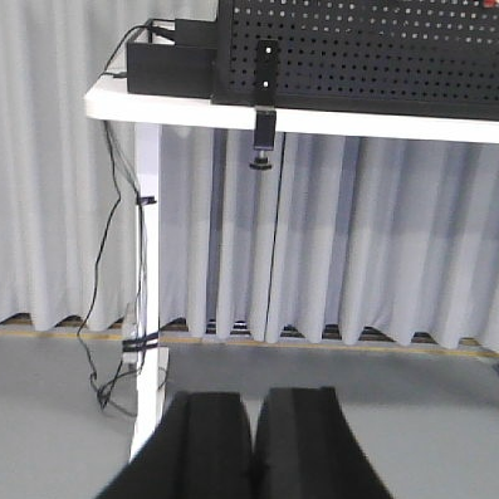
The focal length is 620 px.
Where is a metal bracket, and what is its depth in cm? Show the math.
Location: (265, 65)
Opposite edges: (262, 170), (268, 39)
Apparent size = √((268 − 262)² + (170 − 39)²) = 131 px
Real size ≈ 18.2 cm
Depth = focal length × real size ÷ apparent size = 620 × 18.2 ÷ 131 = 86.1 cm
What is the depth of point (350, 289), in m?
1.81
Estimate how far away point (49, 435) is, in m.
1.46
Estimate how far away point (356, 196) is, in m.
1.70
